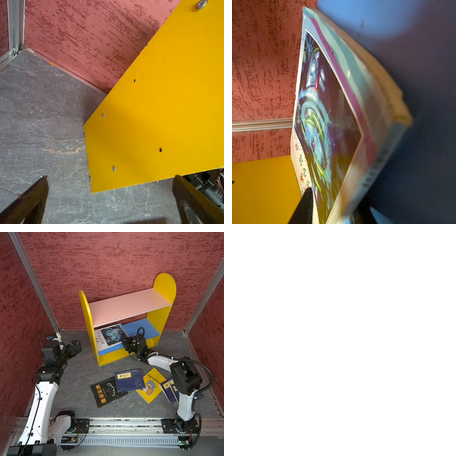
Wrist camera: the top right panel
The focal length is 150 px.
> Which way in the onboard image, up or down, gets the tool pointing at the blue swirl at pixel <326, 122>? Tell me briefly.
Up, as the camera sees it.
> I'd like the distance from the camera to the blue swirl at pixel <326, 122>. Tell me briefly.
Roughly 4.8 inches from the viewpoint.
